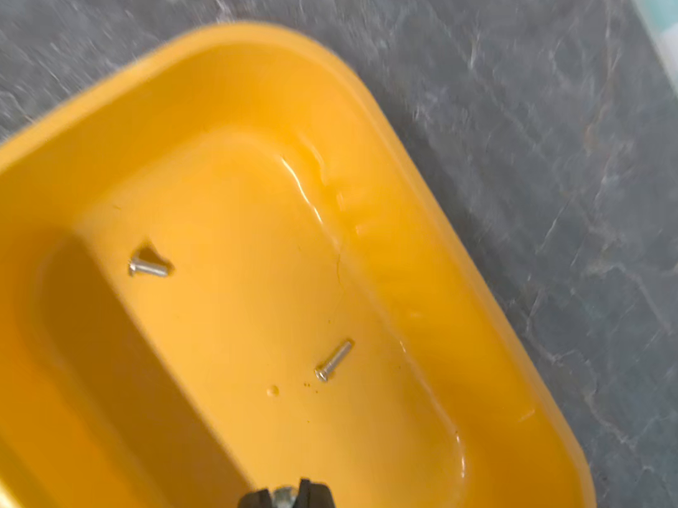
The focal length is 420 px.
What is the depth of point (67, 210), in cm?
17.4
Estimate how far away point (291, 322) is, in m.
0.205
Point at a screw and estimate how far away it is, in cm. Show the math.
Pixel: (326, 367)
Endpoints: (318, 379), (347, 340)
Size in pixels = √((347 − 318)² + (379 − 340)²) = 49 px
True size ≈ 2.3 cm
Depth = focal length × true size / size in pixels = 420 × 2.3 / 49 = 19.7 cm
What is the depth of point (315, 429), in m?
0.208
